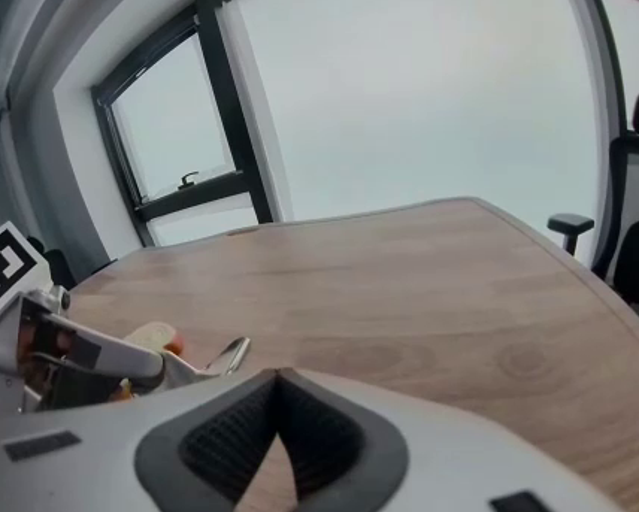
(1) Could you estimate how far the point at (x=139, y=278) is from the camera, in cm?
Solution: 50.5cm
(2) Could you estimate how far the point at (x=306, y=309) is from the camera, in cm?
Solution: 28.3cm
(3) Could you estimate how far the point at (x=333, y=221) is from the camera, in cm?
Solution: 61.0cm
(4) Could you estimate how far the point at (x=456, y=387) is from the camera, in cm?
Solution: 15.6cm
